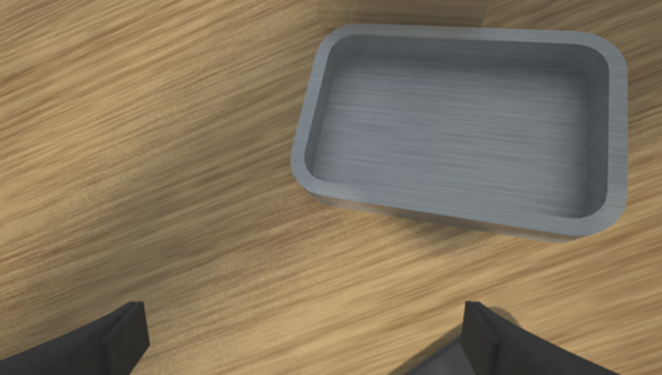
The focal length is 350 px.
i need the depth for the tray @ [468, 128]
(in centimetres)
18.3cm.
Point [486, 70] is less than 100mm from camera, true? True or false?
False.
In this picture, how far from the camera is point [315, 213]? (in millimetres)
189mm.
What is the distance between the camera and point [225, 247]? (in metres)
0.193m.
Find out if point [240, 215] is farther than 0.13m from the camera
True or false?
True.
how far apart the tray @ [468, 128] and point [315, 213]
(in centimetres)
9.3cm.
